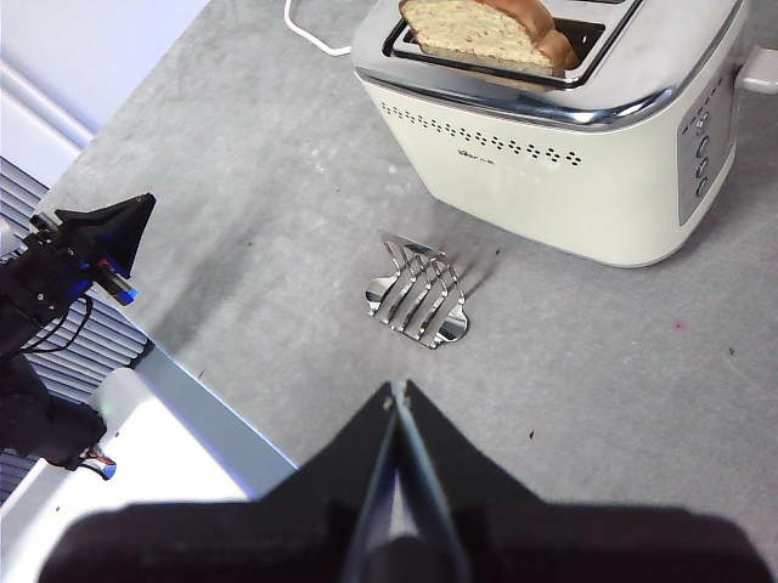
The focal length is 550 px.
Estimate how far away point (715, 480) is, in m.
0.349
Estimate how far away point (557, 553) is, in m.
0.053
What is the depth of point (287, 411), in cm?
51.4
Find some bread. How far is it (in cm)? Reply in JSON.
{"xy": [514, 35], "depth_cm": 31.1}
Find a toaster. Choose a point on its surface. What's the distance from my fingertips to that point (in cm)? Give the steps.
Where the fingertips would meet: at (403, 421), depth ≈ 12.3 cm
Toaster: at (601, 158), depth ≈ 31.7 cm
Forward = object depth - fingertip depth = 31.7 - 12.3 = 19.4 cm
Right of the fingertips ≈ 11.5 cm
Down from the fingertips ≈ -10.5 cm
Distance = √(forward² + right² + down²) = √(19.4² + 11.5² + (-10.5)²) = 24.9 cm
